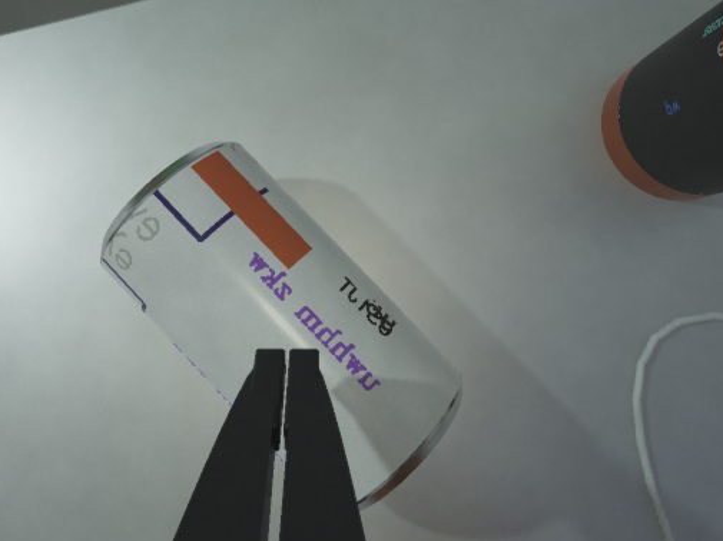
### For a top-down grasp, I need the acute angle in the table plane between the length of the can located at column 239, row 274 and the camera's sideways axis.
46 degrees.

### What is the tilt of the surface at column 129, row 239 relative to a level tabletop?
30 degrees.

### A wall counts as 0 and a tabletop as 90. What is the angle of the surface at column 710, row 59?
0 degrees.

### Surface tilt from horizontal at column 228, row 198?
28 degrees.

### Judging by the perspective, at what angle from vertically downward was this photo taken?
6 degrees.

